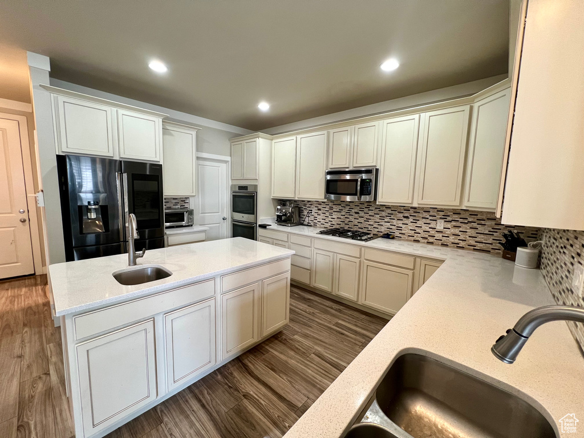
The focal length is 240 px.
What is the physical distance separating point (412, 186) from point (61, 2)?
329 cm

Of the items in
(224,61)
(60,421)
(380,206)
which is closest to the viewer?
(60,421)

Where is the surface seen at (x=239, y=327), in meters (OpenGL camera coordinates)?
(-0.43, -0.90, -1.98)

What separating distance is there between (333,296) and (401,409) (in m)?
2.42

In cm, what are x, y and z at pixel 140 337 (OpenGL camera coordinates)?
(-91, -71, -143)

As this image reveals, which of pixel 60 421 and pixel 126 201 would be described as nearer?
pixel 60 421

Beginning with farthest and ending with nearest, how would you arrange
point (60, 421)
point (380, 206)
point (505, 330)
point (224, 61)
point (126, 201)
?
1. point (380, 206)
2. point (126, 201)
3. point (224, 61)
4. point (60, 421)
5. point (505, 330)

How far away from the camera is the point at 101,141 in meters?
2.64

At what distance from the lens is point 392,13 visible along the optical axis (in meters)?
1.63

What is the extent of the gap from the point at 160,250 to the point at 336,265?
203cm

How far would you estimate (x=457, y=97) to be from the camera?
2672mm

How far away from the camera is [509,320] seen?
110 cm

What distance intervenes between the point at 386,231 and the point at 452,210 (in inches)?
31.5

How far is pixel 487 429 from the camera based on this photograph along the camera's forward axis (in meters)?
0.79

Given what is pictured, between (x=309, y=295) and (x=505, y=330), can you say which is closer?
(x=505, y=330)

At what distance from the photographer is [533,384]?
0.74 m

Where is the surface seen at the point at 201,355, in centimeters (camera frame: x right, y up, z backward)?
(-66, -100, -175)

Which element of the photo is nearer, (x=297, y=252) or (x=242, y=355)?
(x=242, y=355)

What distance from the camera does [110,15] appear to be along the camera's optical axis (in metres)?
1.72

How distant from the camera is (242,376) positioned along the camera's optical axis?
1.89 m

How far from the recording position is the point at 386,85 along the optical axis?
2729mm

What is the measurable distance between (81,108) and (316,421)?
133 inches

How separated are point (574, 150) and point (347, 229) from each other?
2811mm
